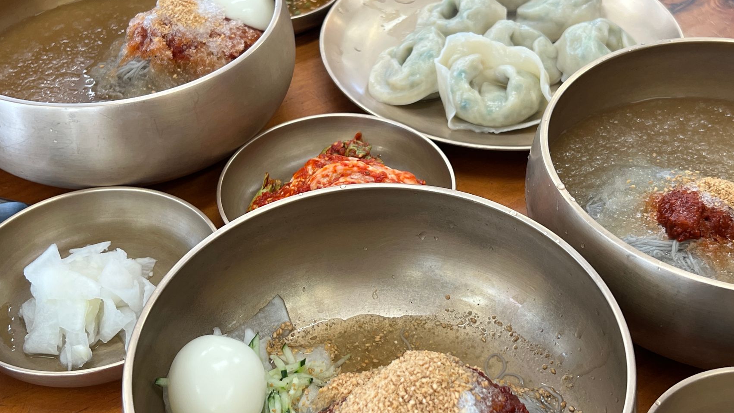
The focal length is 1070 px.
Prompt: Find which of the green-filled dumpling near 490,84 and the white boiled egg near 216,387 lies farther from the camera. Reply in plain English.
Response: Looks like the green-filled dumpling.

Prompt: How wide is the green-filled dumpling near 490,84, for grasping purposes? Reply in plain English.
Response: 2.8 in or so.

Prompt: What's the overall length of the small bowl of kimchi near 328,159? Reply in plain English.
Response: About 5.0 in.

